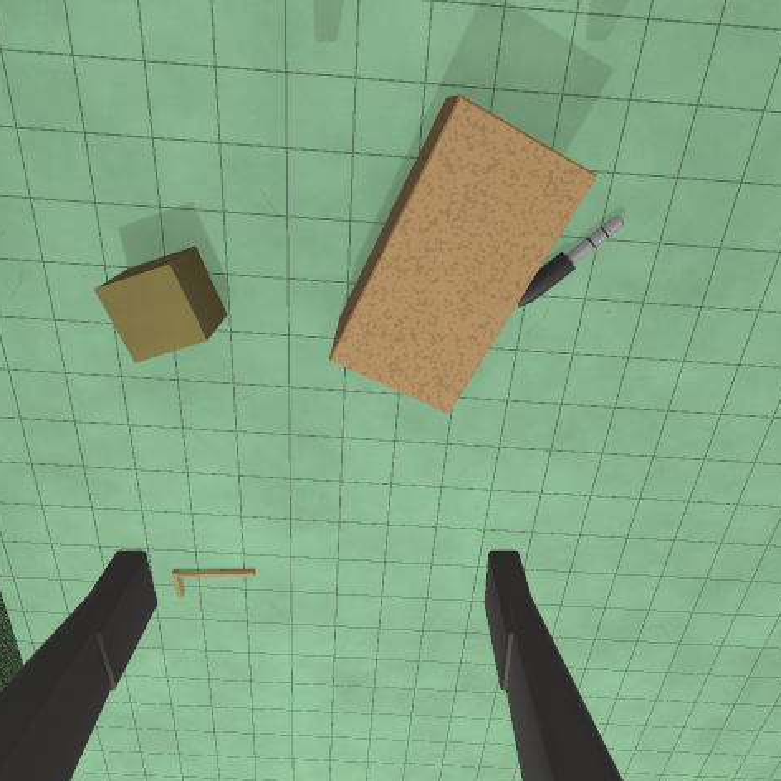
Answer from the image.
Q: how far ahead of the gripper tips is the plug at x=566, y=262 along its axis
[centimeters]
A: Approximately 18.5cm
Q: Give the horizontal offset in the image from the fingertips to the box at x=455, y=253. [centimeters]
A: 4.2cm right
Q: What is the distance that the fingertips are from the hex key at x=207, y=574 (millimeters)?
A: Approximately 285mm
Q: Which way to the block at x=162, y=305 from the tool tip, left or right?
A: Left
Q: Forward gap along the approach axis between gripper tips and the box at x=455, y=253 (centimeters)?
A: Approximately 13.5cm
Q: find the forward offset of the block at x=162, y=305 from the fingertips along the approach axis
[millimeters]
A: Approximately 157mm
